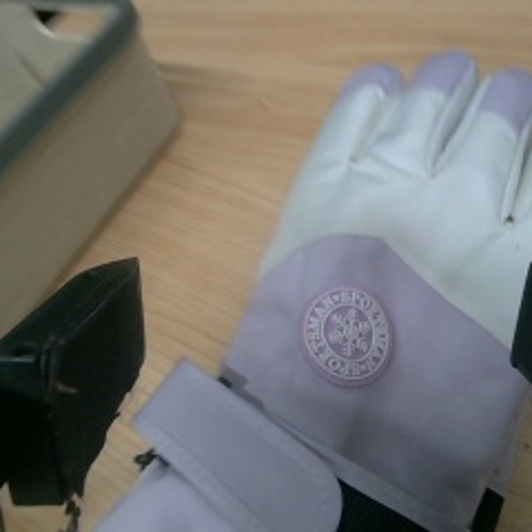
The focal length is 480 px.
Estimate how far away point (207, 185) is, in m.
0.299
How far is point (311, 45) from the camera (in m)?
0.347
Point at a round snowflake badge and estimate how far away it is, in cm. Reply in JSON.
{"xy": [349, 346], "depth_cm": 14.4}
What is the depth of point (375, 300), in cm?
14.9
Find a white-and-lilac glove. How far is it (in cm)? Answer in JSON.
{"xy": [369, 369], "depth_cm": 14.1}
